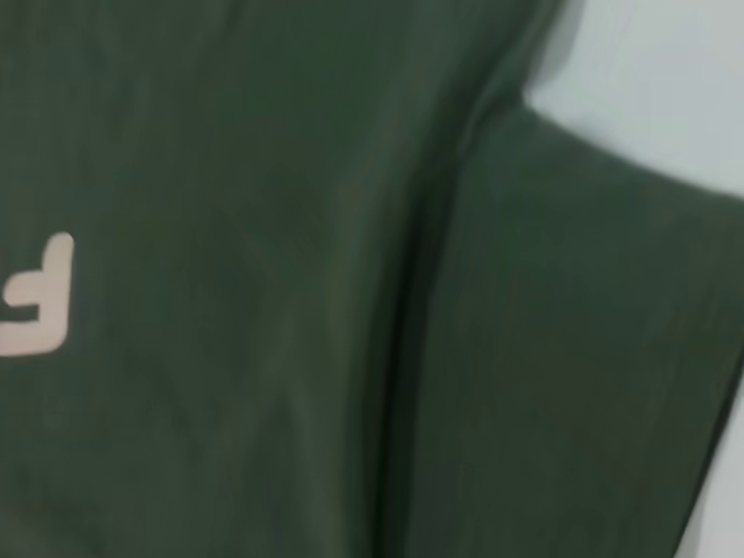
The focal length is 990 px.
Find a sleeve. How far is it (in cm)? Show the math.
Location: (599, 362)
Edge pixels: (413, 368), (709, 467)
Size in the image = sqrt((709 - 413)^2 + (467 - 368)^2) = 312 px
Real size ≈ 9.0 cm
Depth = focal length * real size / size in the image = 990 * 9.0 / 312 = 28.6 cm
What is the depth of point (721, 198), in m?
0.295
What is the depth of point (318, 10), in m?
0.381
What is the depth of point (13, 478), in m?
0.354
